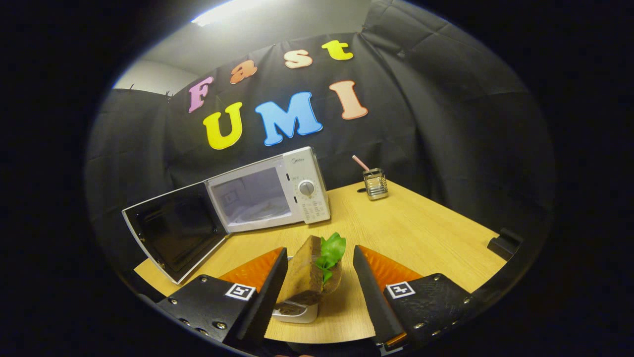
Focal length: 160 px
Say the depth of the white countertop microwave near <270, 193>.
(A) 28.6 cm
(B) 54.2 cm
(B) 54.2 cm
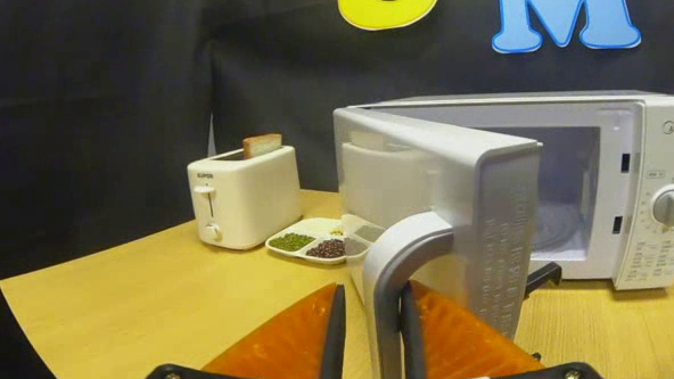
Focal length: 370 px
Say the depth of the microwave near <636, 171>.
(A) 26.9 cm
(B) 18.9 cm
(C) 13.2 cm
(A) 26.9 cm
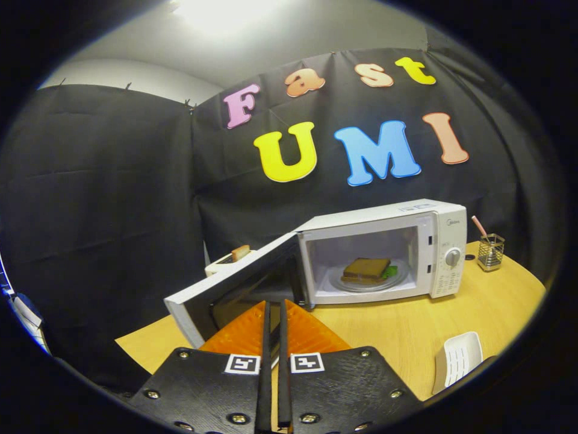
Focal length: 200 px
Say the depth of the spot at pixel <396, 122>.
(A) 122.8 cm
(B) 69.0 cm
(B) 69.0 cm
